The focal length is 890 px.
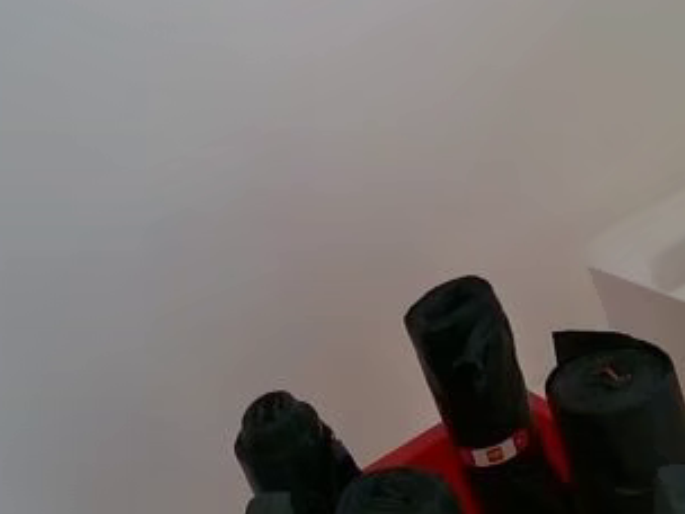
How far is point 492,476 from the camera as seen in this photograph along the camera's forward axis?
0.42m

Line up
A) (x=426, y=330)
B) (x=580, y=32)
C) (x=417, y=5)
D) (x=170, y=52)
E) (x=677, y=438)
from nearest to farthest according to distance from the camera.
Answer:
(x=677, y=438)
(x=426, y=330)
(x=170, y=52)
(x=417, y=5)
(x=580, y=32)

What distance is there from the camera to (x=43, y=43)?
464 millimetres

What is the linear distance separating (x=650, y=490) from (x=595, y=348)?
57mm

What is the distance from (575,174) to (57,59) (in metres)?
0.34

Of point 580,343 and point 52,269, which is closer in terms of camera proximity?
point 580,343

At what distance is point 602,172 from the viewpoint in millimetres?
617

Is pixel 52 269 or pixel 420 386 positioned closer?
pixel 52 269

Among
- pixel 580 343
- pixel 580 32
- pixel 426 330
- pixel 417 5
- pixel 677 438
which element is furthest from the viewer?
pixel 580 32

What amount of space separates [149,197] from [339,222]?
4.48 inches

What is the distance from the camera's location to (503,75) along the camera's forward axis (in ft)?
1.87

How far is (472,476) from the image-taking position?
16.79 inches

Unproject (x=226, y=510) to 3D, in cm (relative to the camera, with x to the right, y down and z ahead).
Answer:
(-6.9, 15.4, 55.9)

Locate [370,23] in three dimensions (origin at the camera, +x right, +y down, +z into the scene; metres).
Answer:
(0.017, -0.140, 0.528)

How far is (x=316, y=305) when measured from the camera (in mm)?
554

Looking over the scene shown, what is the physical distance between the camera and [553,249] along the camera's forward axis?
614 millimetres

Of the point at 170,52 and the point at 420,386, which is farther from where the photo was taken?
the point at 420,386

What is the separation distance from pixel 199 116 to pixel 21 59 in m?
0.09

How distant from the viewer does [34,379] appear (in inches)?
19.58

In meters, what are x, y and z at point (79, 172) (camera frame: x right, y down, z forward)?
(-0.137, -0.045, 0.484)

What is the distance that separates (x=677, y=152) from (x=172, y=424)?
1.322 ft

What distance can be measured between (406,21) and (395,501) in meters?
0.34

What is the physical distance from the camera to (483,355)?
39.1 cm
